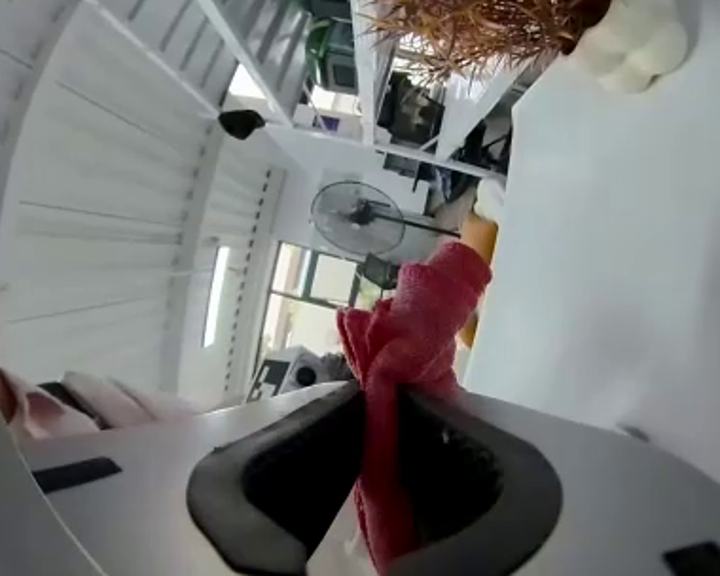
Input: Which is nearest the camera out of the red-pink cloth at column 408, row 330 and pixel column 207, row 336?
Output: The red-pink cloth at column 408, row 330
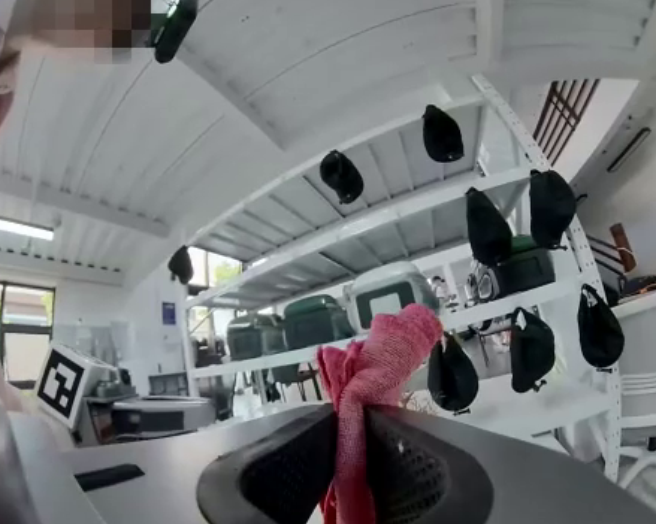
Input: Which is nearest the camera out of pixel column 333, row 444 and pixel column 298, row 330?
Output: Pixel column 333, row 444
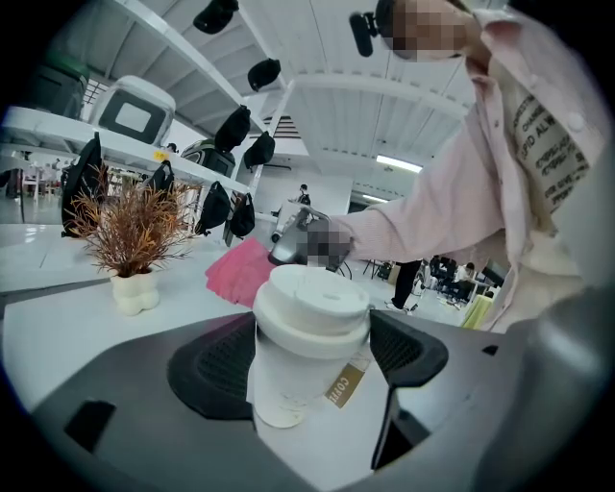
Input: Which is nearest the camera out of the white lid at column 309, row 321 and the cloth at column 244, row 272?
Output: The white lid
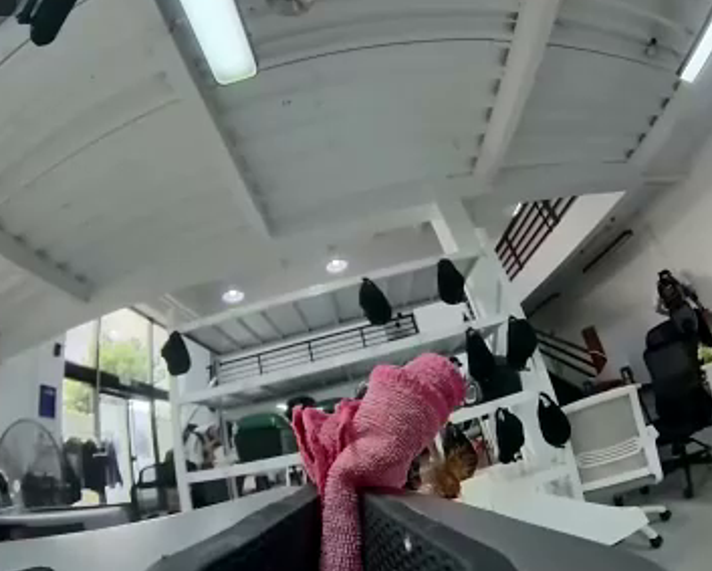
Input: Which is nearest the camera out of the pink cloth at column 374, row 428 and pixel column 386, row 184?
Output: The pink cloth at column 374, row 428
